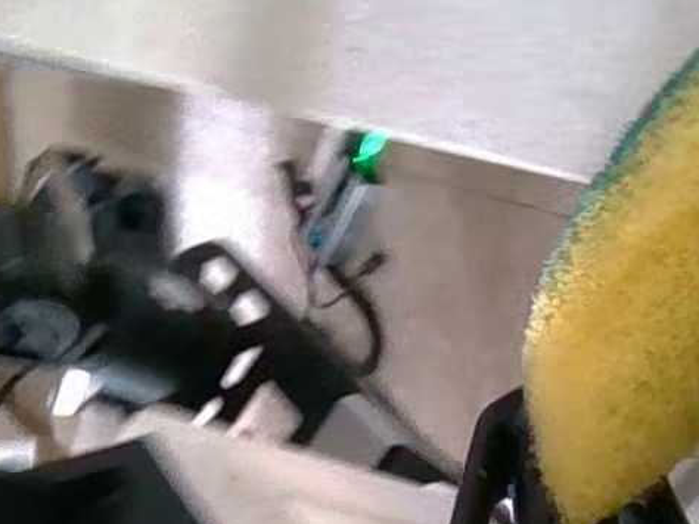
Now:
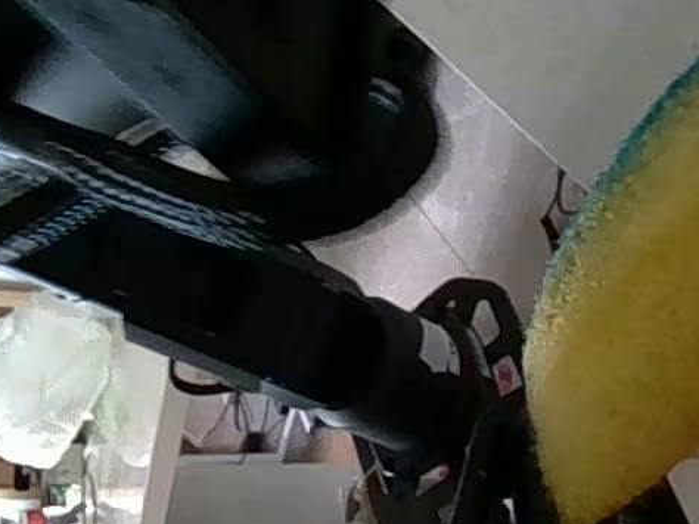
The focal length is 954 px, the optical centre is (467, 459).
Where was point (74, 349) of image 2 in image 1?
out of view
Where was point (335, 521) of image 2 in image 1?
out of view
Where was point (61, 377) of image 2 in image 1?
out of view
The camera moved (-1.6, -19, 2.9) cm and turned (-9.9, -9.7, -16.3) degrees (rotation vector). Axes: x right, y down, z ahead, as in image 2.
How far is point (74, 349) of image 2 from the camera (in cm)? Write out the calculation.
Match in image 1: out of view, so can't triangulate
Estimated depth ≈ 154.8 cm
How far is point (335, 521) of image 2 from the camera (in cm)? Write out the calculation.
Match in image 1: out of view, so can't triangulate
Estimated depth ≈ 235.2 cm
